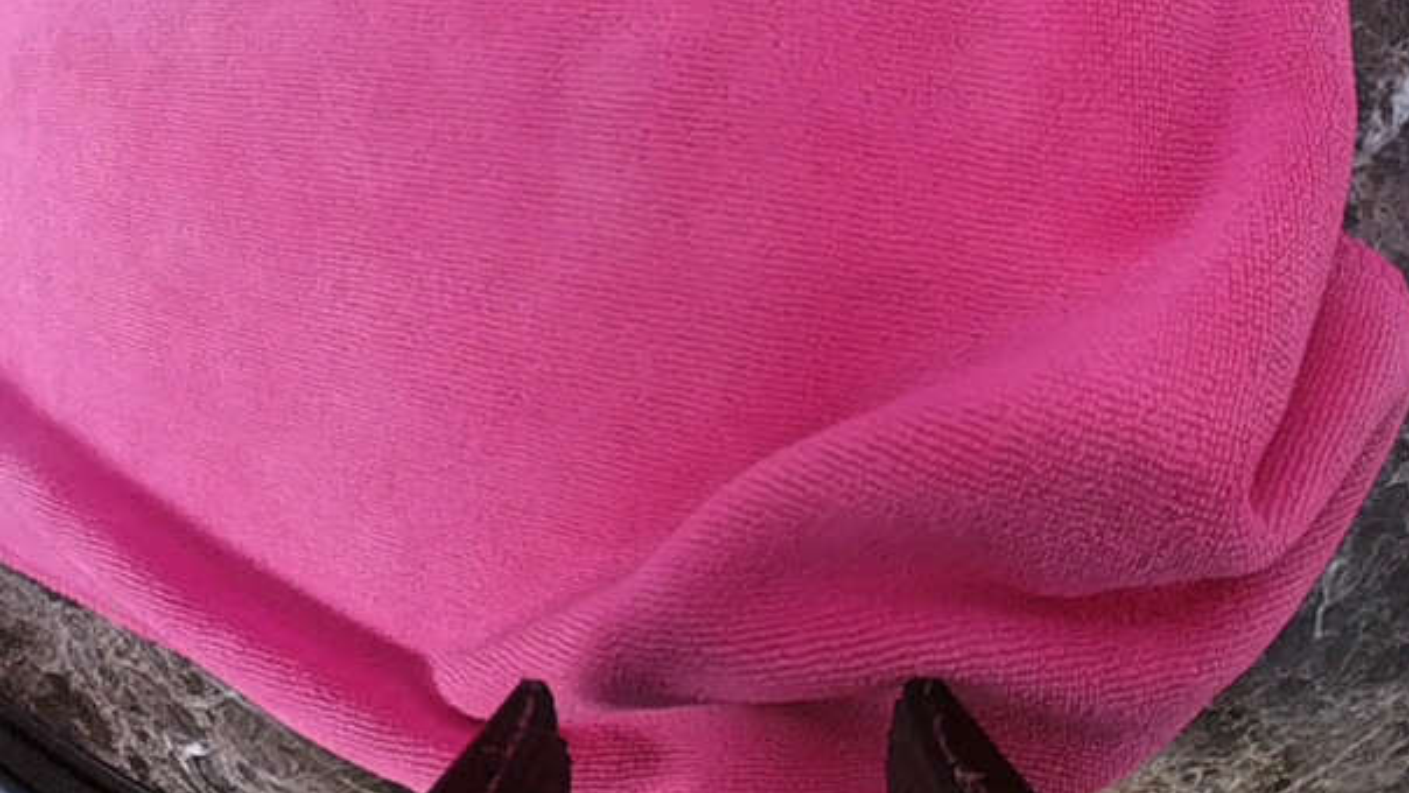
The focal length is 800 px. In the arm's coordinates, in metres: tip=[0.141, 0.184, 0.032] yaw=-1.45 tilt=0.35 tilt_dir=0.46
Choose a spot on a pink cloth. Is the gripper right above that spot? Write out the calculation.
Pink cloth: pixel (696, 243)
Going straight down, the gripper lands at: (732, 698)
Offset right in the image ≈ -0.007 m
Offset up in the image ≈ 0.059 m
Image right, in the arm's axes = (cos(yaw), sin(yaw)) = (cos(-1.45), sin(-1.45)) = (0.121, -0.993)
Image up, in the arm's axes = (-sin(yaw), cos(yaw)) = (0.993, 0.121)
Move = offset right × image right + offset up × image up = -0.007 × (0.121, -0.993) + 0.059 × (0.993, 0.121) = (0.058, 0.014) m
Target = tip + move = (0.141, 0.184) + (0.058, 0.014) = (0.199, 0.198) m
Length of the move = √(0.058² + 0.014²) = 0.060 m
Lined up (within 0.02 m)? 0.060 ≥ 0.02, so no
